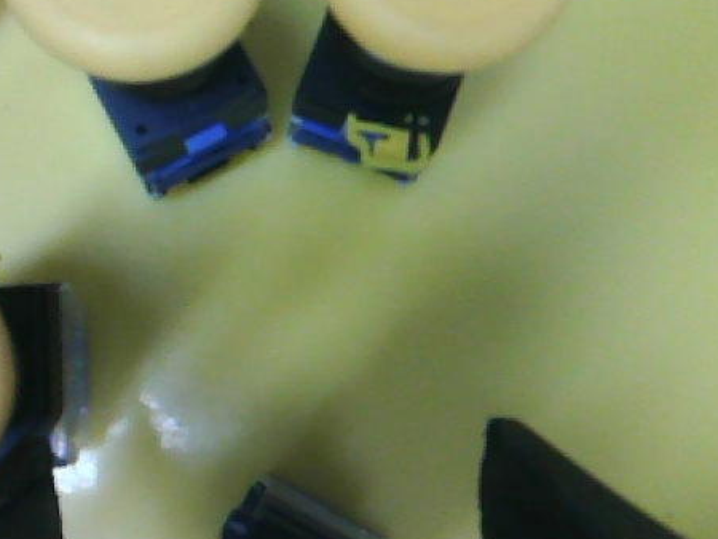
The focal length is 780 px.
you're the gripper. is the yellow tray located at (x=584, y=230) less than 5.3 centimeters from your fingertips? No
